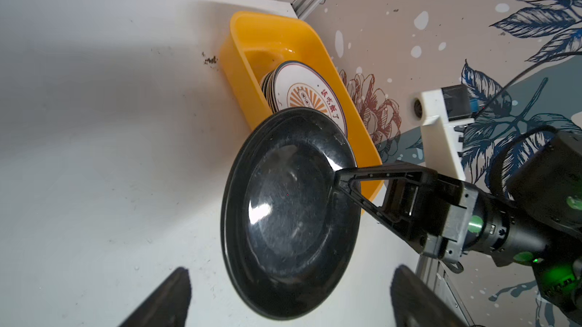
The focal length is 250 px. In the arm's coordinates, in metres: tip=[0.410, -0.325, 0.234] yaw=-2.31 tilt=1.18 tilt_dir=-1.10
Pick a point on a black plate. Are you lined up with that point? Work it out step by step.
Black plate: at (290, 223)
Going straight down, the gripper lands at: (136, 298)
Error right in the picture ≈ 0.072 m
Error up in the picture ≈ 0.048 m
Picture right, in the arm's axes = (cos(yaw), sin(yaw)) = (cos(-2.31), sin(-2.31)) = (-0.674, -0.739)
Picture up, in the arm's axes = (-sin(yaw), cos(yaw)) = (0.739, -0.674)
Move = error right × picture right + error up × picture up = 0.072 × (-0.674, -0.739) + 0.048 × (0.739, -0.674) = (-0.013, -0.086) m
New position = tip + move = (0.410, -0.325) + (-0.013, -0.086) = (0.397, -0.411) m
Length of the move = √((-0.013)² + (-0.086)²) = 0.087 m
Lined up (within 0.02 m)? 0.087 ≥ 0.02, so no
